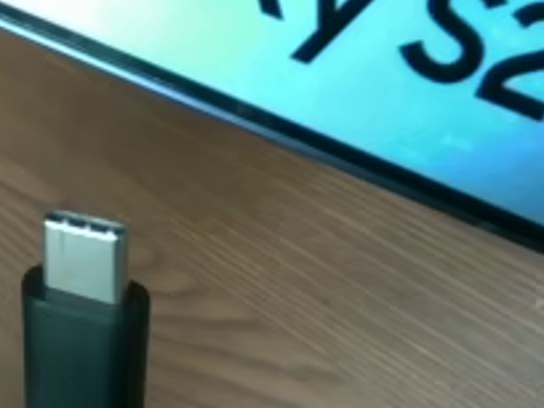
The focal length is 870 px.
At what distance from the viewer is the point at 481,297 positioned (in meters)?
0.392

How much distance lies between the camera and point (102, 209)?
18.72 inches

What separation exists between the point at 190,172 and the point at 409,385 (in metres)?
0.152

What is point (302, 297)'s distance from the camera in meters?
0.422

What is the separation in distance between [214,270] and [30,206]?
0.419 feet

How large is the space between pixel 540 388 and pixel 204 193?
0.587ft

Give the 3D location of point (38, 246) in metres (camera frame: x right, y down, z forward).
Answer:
(-0.135, 0.025, 0.489)

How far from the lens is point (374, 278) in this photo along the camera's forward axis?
1.346ft

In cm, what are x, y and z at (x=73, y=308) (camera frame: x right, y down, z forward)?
(-1.9, 1.0, 8.1)

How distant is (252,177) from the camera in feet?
1.454

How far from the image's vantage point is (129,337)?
8.3 centimetres

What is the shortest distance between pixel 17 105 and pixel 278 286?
0.207m

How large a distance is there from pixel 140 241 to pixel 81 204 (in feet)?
0.151

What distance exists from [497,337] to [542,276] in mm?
31

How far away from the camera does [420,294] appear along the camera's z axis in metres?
0.402

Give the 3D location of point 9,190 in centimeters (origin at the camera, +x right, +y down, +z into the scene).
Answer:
(-15.9, -0.8, 50.5)

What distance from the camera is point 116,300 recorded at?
0.082 meters

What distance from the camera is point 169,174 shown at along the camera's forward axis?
0.463 metres
